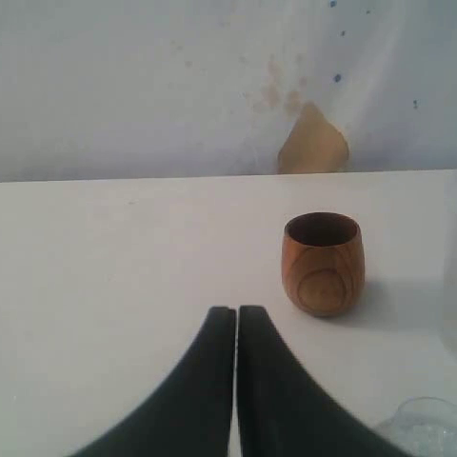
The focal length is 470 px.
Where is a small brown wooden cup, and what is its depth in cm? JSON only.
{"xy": [322, 256], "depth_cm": 39.5}
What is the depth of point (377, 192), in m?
0.665
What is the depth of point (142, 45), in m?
0.746
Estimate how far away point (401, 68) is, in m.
0.717
